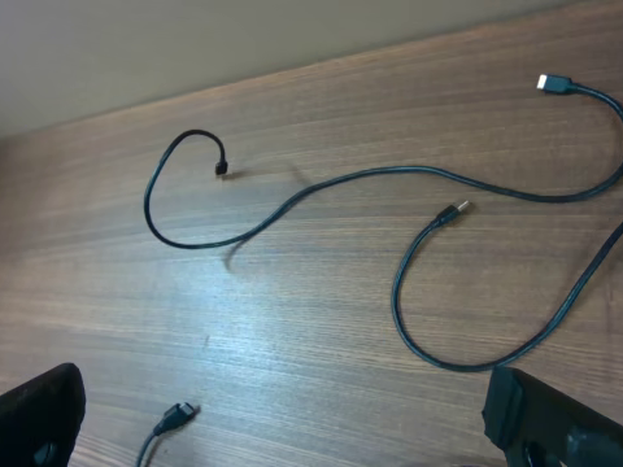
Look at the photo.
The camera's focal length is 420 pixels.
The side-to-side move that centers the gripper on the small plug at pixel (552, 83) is 0.249 m to the right.
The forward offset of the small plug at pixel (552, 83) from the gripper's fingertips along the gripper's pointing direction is 0.358 m.
